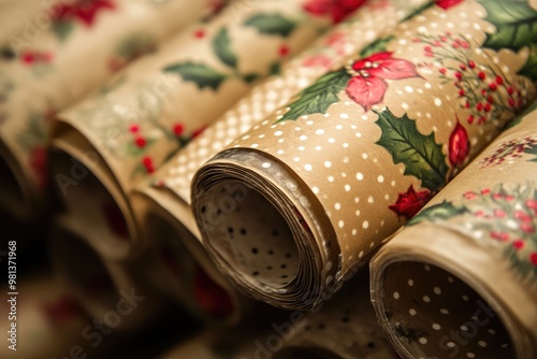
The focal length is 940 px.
**Question:** Q: distance between the open end of paper roll at (91, 204) and the paper roll core opening at (249, 233)?
A. 5.8 inches
B. 3.0 inches
**Answer:** B

**Question:** How far is the spot at pixel (138, 4) to the roll of wrapping paper at (103, 281)?
A. 2.2 inches
B. 1.1 inches
C. 4.1 inches
D. 7.9 inches
**Answer:** C

**Question:** Would the open end of paper roll at (91, 204) be more than 20 inches from the camera in this shot?
A. No
B. Yes
**Answer:** A

